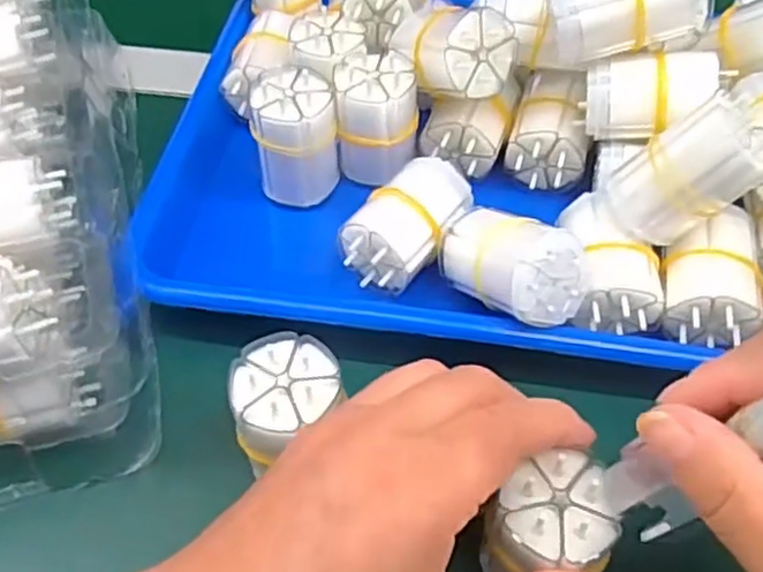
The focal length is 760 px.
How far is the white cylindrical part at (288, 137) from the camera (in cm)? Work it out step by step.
Edges: (289, 66), (298, 208)
Physical size ≈ 6.9 cm
Apparent size = √((298 - 289)² + (208 - 66)²) = 142 px
Depth = focal length × physical size / apparent size = 760 × 6.9 / 142 = 36.9 cm
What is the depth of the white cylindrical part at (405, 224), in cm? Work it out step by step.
Edges: (463, 176), (359, 284)
Physical size ≈ 6.9 cm
Apparent size = √((463 - 359)² + (284 - 176)²) = 150 px
Depth = focal length × physical size / apparent size = 760 × 6.9 / 150 = 35.0 cm
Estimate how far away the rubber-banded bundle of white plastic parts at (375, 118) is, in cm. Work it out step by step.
Edges: (372, 53), (382, 185)
Physical size ≈ 6.5 cm
Apparent size = √((382 - 372)² + (185 - 53)²) = 132 px
Depth = focal length × physical size / apparent size = 760 × 6.5 / 132 = 37.4 cm
